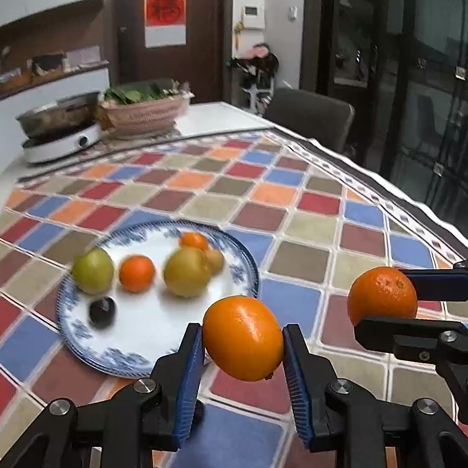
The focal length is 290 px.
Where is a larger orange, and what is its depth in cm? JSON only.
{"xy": [242, 335], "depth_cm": 10.7}
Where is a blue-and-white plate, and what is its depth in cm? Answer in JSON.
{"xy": [147, 328], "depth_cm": 25.6}
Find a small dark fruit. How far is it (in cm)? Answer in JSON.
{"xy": [100, 309], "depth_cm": 24.4}
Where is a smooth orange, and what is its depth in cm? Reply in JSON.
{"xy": [383, 290], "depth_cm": 13.3}
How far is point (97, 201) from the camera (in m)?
0.45
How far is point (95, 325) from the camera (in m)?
0.25
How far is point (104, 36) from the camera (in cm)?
141.5
